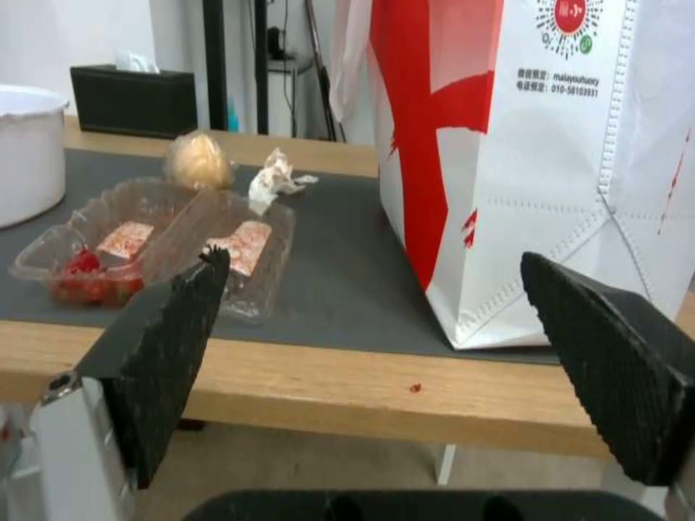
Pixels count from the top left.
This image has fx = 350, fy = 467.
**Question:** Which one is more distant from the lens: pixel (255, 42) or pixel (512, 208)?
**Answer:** pixel (255, 42)

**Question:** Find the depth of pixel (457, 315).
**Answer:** 281 millimetres

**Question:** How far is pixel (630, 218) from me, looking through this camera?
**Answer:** 263 millimetres

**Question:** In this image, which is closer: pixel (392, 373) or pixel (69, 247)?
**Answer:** pixel (392, 373)

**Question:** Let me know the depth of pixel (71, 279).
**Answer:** 286 millimetres

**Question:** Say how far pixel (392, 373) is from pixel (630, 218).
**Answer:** 201 millimetres

